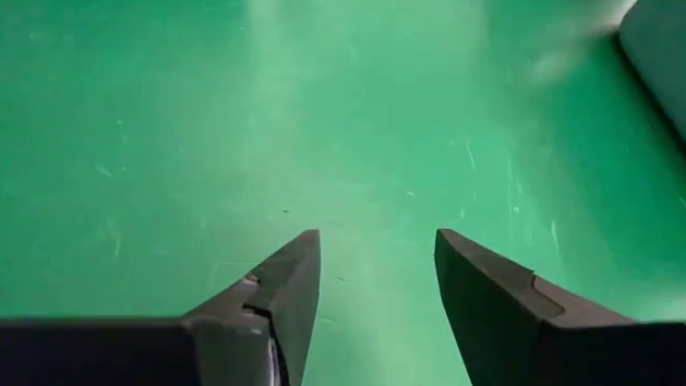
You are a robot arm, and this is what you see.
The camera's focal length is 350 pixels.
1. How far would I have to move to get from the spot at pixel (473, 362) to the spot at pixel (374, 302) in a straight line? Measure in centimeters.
I get 10.3 cm.
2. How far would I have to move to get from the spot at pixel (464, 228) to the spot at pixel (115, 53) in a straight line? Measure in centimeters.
I get 23.1 cm.
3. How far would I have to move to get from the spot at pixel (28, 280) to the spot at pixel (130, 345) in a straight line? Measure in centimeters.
I get 17.1 cm.
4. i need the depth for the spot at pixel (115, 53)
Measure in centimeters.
About 20.8 cm.
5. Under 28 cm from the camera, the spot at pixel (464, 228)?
Yes.
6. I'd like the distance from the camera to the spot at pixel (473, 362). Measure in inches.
The camera is 3.3 in from the spot at pixel (473, 362).
